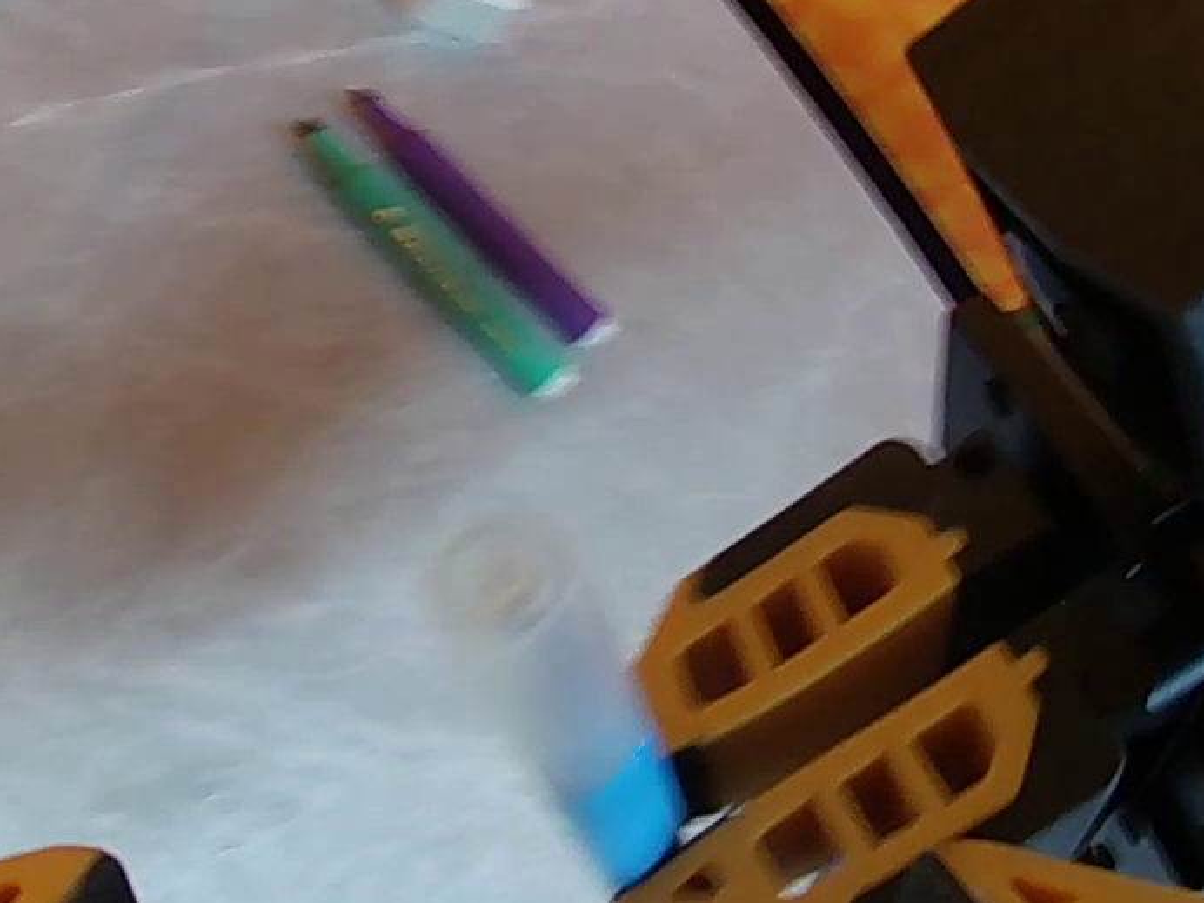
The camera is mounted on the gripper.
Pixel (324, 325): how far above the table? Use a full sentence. Measured up from the table, pixel (324, 325) is at 0.0 cm.
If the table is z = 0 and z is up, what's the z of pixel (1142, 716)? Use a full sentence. Relative to the table, the height of pixel (1142, 716) is 20.4 cm.
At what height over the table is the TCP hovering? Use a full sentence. The tool tip's height over the table is 17.5 cm.
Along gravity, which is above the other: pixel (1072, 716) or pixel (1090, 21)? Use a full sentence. Of pixel (1072, 716) and pixel (1090, 21), pixel (1090, 21) is higher.
